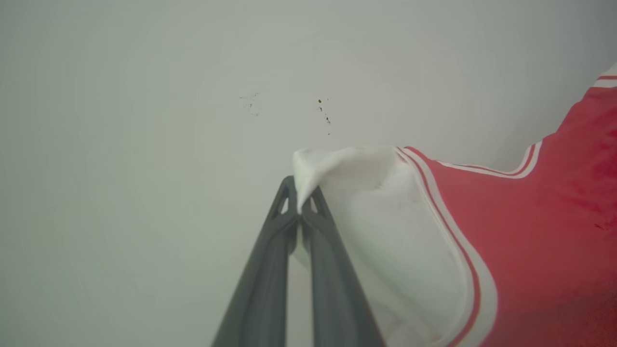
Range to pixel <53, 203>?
About 28.9 centimeters.

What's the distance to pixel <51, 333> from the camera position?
About 27.4 centimeters.

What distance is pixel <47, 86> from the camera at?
About 29.0 centimeters.

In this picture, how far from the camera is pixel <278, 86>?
About 34.8 centimeters.

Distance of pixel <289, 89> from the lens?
About 35.2 centimeters.

